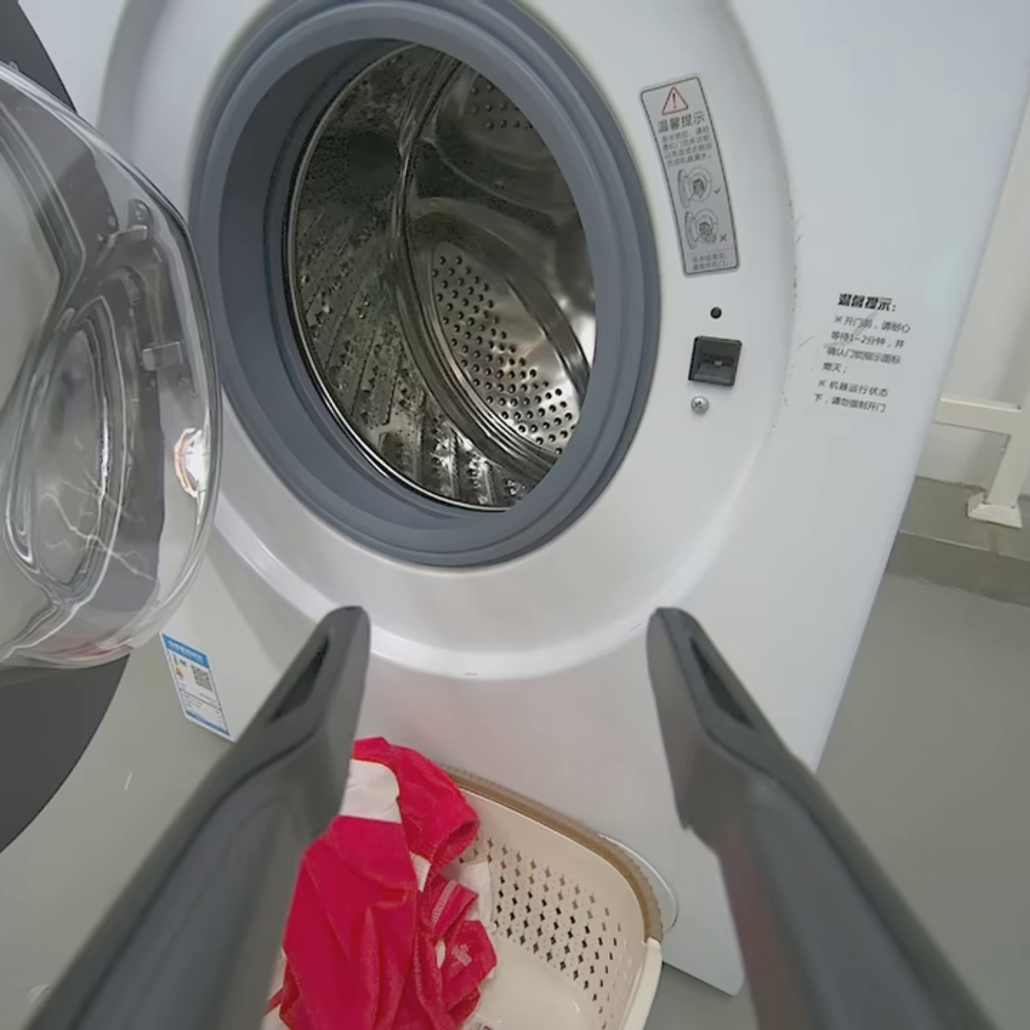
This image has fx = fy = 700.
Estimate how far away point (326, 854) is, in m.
0.480
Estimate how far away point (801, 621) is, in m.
0.362
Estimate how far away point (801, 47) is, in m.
0.263
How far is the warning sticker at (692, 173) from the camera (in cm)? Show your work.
Real size ~ 8.4 cm
Endpoints: (669, 83), (718, 272)
Apparent size = sqrt((718 - 669)**2 + (272 - 83)**2) = 195 px
Distance = focal length * real size / apparent size = 700 * 8.4 / 195 = 30.2 cm
